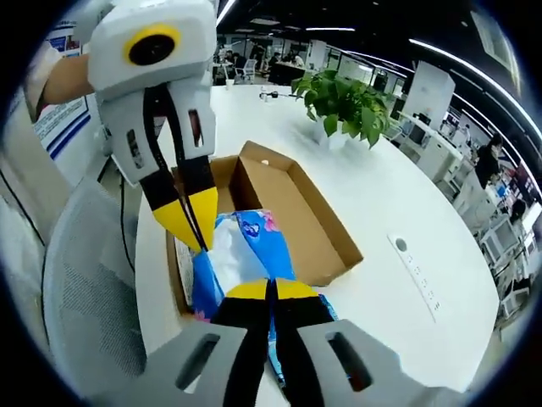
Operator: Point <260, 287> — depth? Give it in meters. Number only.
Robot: 0.097
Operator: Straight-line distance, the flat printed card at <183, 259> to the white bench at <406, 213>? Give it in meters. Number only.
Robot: 0.603
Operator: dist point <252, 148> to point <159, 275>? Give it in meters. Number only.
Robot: 0.326
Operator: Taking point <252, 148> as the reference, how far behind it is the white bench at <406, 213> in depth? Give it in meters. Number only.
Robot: 0.065
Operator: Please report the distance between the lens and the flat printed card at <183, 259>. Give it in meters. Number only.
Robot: 0.229
